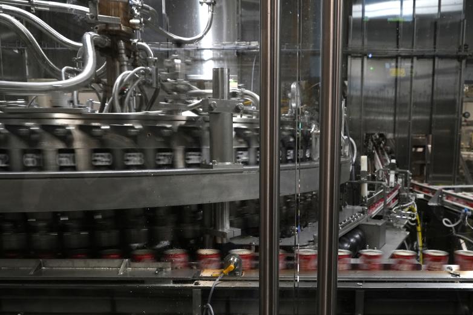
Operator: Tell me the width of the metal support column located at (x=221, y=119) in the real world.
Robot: 0.05m
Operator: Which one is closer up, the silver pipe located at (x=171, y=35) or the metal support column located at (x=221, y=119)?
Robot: the metal support column
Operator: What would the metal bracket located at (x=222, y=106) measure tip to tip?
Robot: 0.11m
